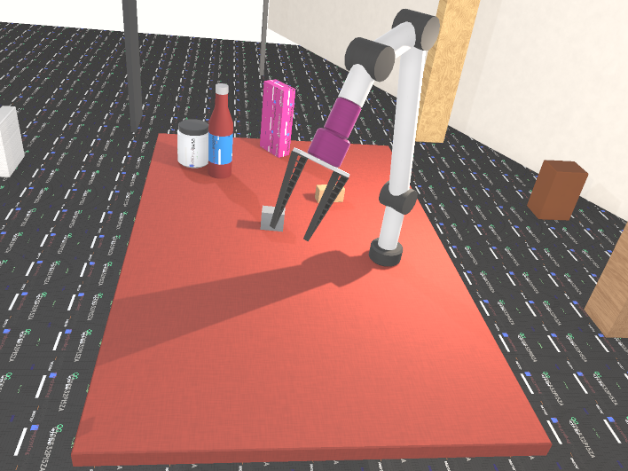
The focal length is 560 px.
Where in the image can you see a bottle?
(220, 136)

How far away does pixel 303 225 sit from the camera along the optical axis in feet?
4.21

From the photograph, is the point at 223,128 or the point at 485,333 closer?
the point at 485,333

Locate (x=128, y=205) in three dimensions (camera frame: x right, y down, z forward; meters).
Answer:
(-0.931, -0.151, 2.792)

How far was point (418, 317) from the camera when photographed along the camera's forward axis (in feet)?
3.46

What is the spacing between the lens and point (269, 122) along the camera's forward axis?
155.4cm

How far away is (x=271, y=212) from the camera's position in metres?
1.23

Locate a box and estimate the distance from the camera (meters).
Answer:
(277, 117), 1.521 meters

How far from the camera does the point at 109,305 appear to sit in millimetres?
2159

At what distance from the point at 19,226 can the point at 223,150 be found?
1609 mm

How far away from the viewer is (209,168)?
142.2 centimetres

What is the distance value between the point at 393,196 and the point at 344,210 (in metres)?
0.27

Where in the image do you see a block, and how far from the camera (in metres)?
(267, 218), 1.232 metres

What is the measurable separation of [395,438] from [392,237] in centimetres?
45.0

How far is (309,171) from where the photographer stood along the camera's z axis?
1519 mm

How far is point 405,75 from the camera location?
940mm

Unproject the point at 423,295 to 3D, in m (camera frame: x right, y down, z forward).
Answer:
(0.216, 0.119, 1.112)

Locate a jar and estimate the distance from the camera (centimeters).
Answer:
[192, 143], 141.6 centimeters

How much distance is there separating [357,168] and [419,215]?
0.27 metres

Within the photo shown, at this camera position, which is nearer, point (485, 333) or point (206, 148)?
point (485, 333)
